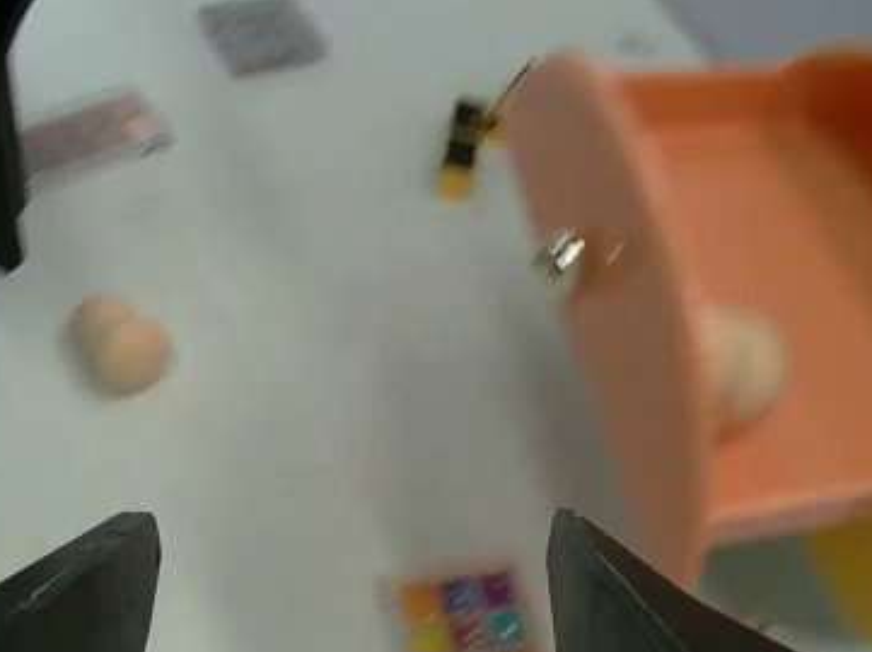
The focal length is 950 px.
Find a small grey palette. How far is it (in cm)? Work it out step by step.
Position in the image: (264, 32)
Endpoints: (210, 42), (312, 25)
Span in the image = √((312 - 210)² + (42 - 25)²) = 103 px
Physical span ≈ 7.5 cm
Distance from the camera = focal length · physical span / span in the image = 950 · 7.5 / 103 = 69.2 cm
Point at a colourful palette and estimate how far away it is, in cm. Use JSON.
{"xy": [457, 624], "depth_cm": 44.2}
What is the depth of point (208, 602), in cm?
43.2
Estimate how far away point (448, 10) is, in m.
0.708
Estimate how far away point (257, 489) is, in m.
0.467
